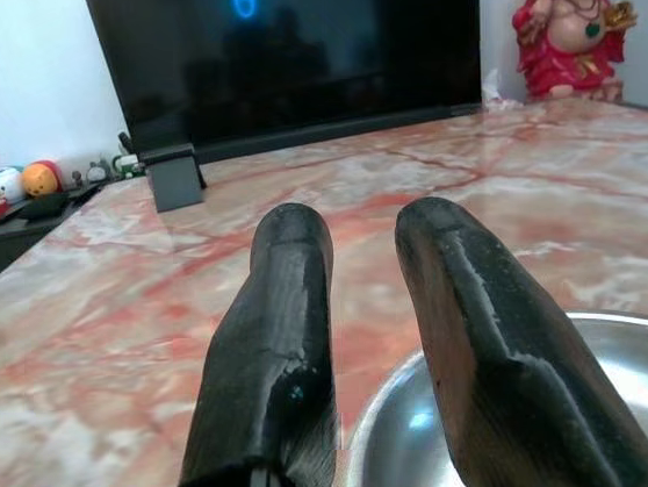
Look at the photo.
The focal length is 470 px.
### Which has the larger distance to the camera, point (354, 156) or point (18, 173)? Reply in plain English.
Comparing point (18, 173) and point (354, 156), the more distant object is point (18, 173).

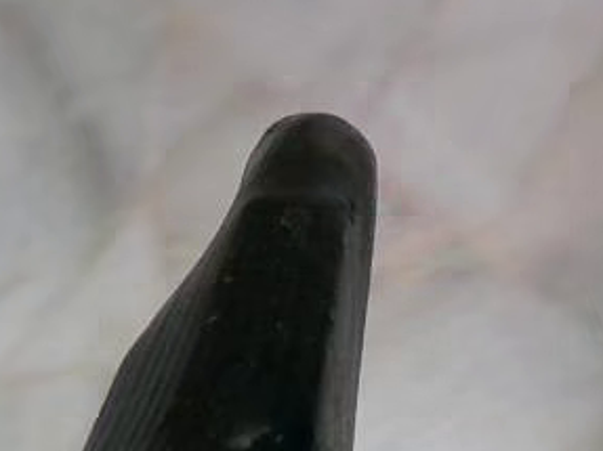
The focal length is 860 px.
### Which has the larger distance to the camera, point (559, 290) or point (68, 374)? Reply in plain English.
Comparing point (68, 374) and point (559, 290), the more distant object is point (68, 374).

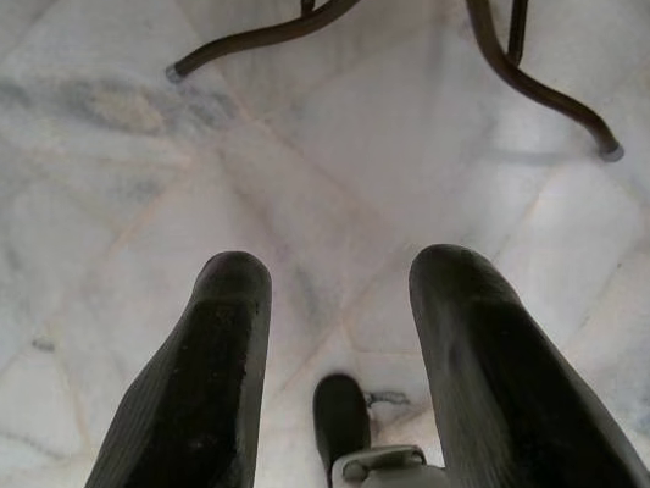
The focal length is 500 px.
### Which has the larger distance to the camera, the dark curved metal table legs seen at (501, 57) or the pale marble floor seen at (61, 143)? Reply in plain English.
Comparing the pale marble floor seen at (61, 143) and the dark curved metal table legs seen at (501, 57), the more distant object is the pale marble floor.

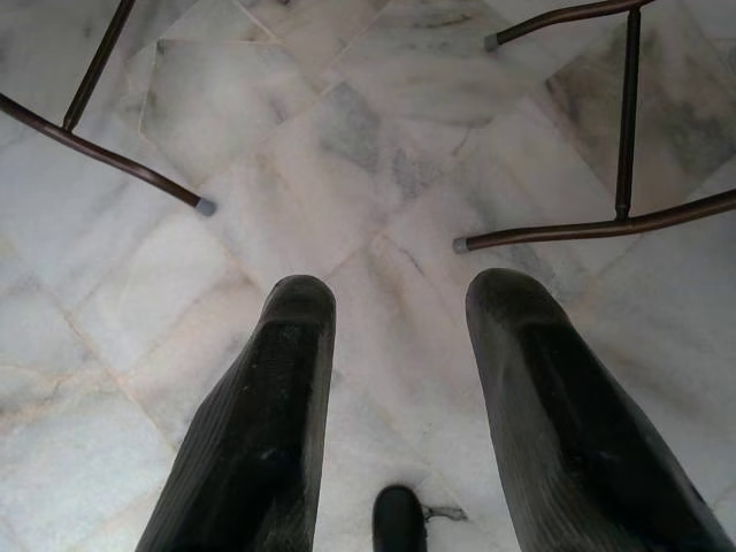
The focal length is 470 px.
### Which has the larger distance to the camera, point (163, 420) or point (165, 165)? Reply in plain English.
Comparing point (165, 165) and point (163, 420), the more distant object is point (165, 165).

